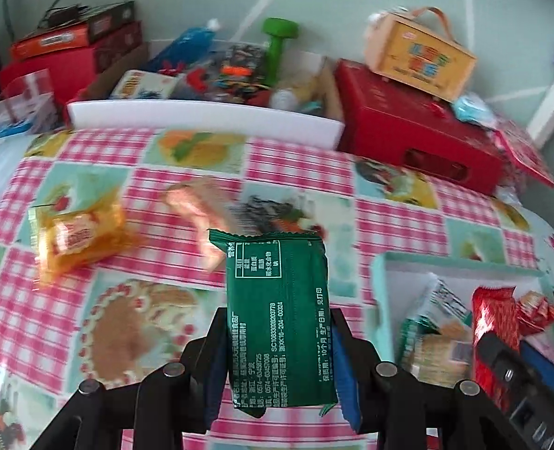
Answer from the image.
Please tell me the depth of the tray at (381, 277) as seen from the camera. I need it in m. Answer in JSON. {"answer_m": 0.23}
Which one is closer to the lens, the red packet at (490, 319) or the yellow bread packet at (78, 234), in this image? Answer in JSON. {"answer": "red packet"}
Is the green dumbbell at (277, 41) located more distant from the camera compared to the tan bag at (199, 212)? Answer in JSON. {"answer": true}
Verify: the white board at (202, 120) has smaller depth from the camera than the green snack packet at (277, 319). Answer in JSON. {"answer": false}
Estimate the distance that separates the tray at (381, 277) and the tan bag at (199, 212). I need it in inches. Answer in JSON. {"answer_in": 6}
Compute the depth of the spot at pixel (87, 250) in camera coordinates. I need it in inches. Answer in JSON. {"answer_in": 8}
